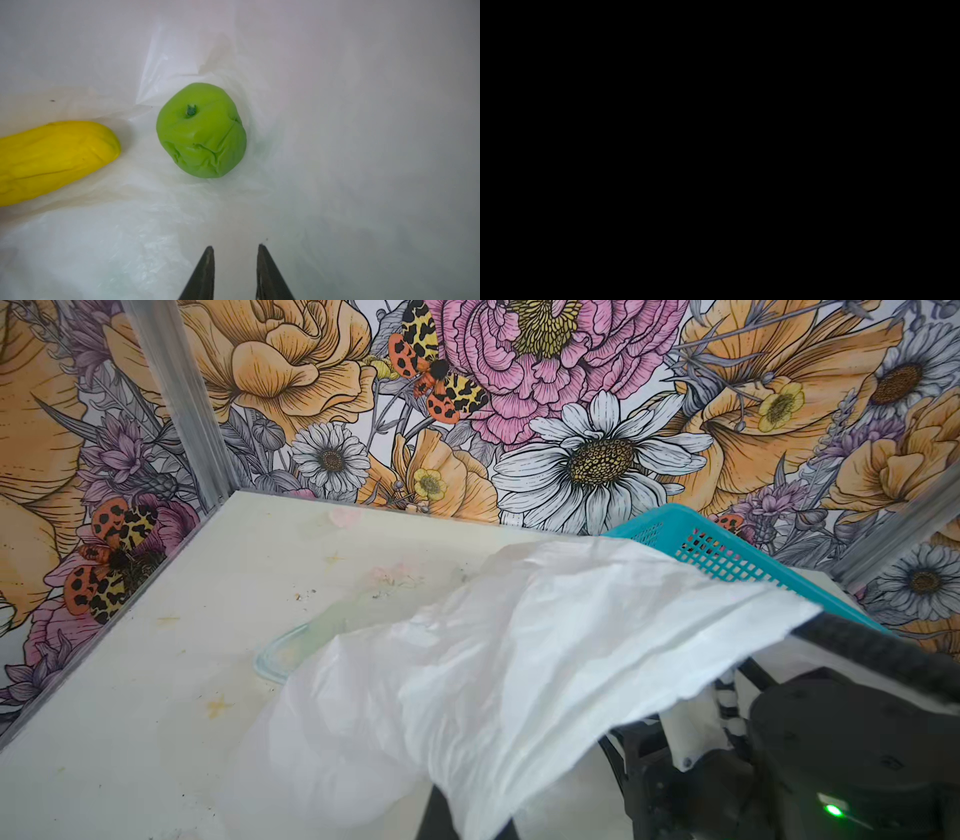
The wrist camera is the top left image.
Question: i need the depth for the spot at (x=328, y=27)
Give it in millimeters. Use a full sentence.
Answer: From where the picture was taken, the spot at (x=328, y=27) is about 269 mm away.

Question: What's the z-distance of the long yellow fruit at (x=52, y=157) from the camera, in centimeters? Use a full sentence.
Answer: The long yellow fruit at (x=52, y=157) has a depth from the camera of 14.4 cm.

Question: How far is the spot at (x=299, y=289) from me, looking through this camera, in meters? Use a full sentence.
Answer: The camera sees the spot at (x=299, y=289) at a depth of 0.138 m.

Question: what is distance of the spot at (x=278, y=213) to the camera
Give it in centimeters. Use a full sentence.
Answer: The camera sees the spot at (x=278, y=213) at a depth of 15.9 cm.

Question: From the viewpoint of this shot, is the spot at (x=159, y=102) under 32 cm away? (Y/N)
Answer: Y

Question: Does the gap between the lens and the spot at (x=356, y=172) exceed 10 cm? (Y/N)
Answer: Y

